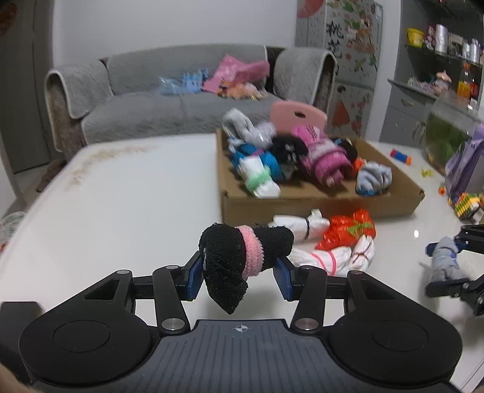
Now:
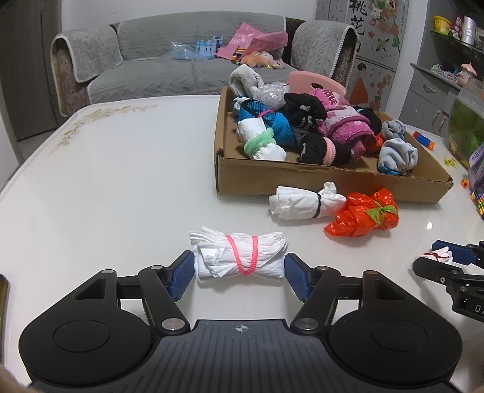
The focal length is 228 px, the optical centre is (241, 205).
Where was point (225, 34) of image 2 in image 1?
[210, 66]
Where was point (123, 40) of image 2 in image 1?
[113, 75]
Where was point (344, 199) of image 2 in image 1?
[328, 223]
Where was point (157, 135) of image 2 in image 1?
[163, 176]
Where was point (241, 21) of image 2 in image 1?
[224, 52]
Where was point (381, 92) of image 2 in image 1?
[362, 111]
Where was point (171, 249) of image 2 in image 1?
hidden
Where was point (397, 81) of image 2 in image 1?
[376, 98]
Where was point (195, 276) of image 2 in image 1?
hidden
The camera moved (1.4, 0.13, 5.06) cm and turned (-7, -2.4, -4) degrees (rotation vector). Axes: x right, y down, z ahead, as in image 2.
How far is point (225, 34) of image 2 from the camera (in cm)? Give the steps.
In image 1: (210, 66)
Lens distortion: too large to triangulate
Estimated depth ≈ 116.7 cm
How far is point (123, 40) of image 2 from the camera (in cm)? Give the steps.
In image 1: (113, 75)
Lens distortion: too large to triangulate
Estimated depth ≈ 107.8 cm
